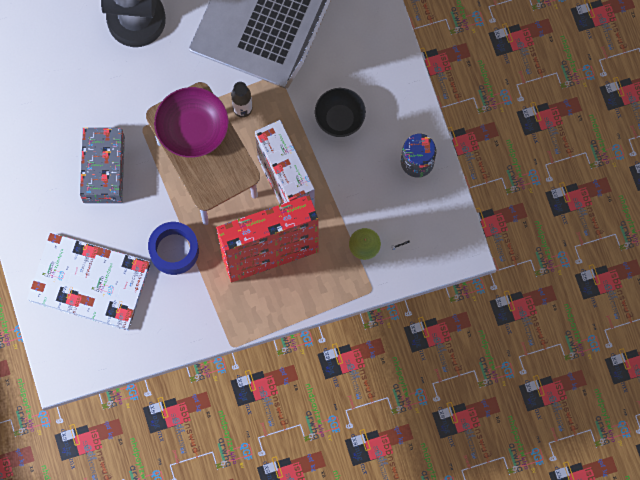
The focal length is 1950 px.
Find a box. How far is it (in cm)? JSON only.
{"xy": [282, 164], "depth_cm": 412.4}
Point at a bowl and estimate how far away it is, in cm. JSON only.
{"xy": [191, 122], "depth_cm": 417.4}
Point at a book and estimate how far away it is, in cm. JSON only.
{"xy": [89, 281], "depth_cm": 424.6}
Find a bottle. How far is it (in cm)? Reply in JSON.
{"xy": [241, 100], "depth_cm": 426.3}
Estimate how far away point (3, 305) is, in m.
5.18
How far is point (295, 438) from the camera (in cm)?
509.3
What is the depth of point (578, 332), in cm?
516.6
